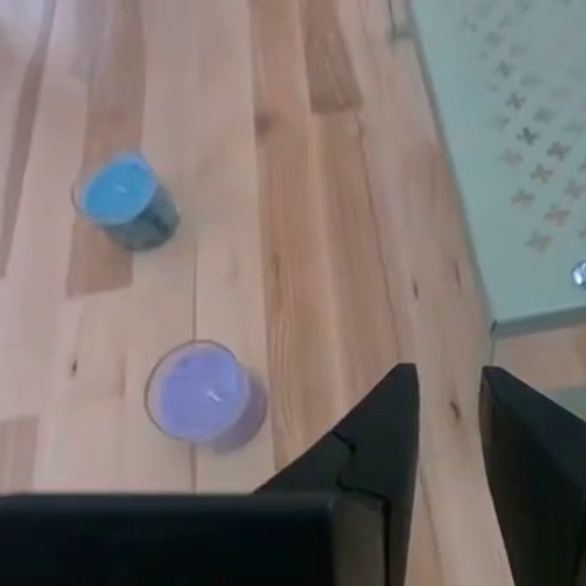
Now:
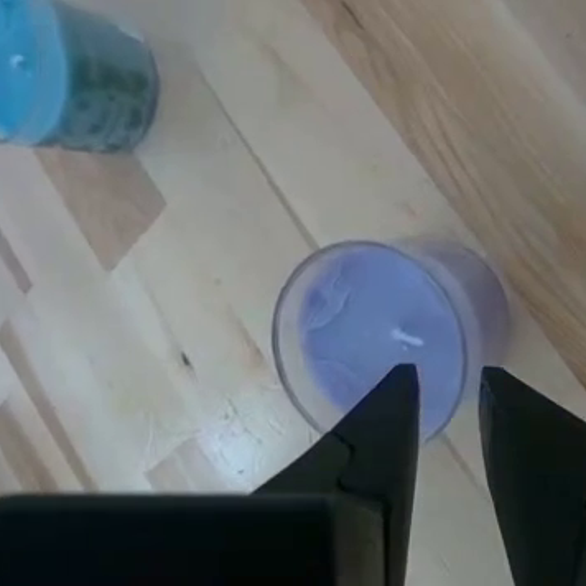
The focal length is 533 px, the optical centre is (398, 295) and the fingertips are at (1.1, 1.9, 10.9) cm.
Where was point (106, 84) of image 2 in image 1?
[152, 222]
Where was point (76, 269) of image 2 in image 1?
[46, 286]
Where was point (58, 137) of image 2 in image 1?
[111, 227]
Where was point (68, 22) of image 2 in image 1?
[157, 191]
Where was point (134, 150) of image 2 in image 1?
[133, 252]
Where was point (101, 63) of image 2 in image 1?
[157, 213]
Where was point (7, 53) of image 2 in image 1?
[118, 183]
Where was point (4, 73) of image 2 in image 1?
[109, 188]
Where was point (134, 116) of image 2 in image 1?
[150, 240]
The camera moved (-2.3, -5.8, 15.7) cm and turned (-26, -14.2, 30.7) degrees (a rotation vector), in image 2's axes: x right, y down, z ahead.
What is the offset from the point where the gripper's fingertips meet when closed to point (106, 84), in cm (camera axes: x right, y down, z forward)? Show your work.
Match in image 1: (152, 222)
Lens distortion: small
With the camera's turn undone = (152, 222) rotated by (26, 14.2, -30.7) degrees = (208, 88)
Parallax in x = 208 - 106 = 102 px
Pixels from centre = 208 - 398 = -190 px
Depth = (focal length · move right - pixels from centre · move ahead) / parallax = (533 · (-2.3) - (-190) · 15.7) / 102 = (-1225.9 - (-2983)) / 102 = 1757.1 / 102 = 17.2 cm
Right of the camera = (x - centre x) · depth / focal length = (106 - 398) · 17.2 / 533 = -9.4 cm
Down from the camera = (y - centre y) · depth / focal length = (84 - 295) · 17.2 / 533 = -6.8 cm
Offset = (right, down, depth) - fingertips = (-9.4, -6.8, 17.2) - (1.1, 1.9, 10.9) = (-10.5, -8.7, 6.3) cm
Between the fingers? no
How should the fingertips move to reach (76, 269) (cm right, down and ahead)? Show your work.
Match in image 1: (46, 286)
Lens distortion: small
With the camera's turn undone = (46, 286) rotated by (26, 14.2, -30.7) degrees = (178, 196)
Parallax in x = 178 - 76 = 102 px
Pixels from centre = 178 - 398 = -220 px
Depth = (focal length · move right - pixels from centre · move ahead) / parallax = (533 · (-2.3) - (-220) · 15.7) / 102 = (-1225.9 - (-3454)) / 102 = 2228.1 / 102 = 21.8 cm
Right of the camera = (x - centre x) · depth / focal length = (76 - 398) · 21.8 / 533 = -13.2 cm
Down from the camera = (y - centre y) · depth / focal length = (269 - 295) · 21.8 / 533 = -1.1 cm
Offset = (right, down, depth) - fingertips = (-13.2, -1.1, 21.8) - (1.1, 1.9, 10.9) = (-14.3, -3.0, 10.9) cm
Between the fingers? no
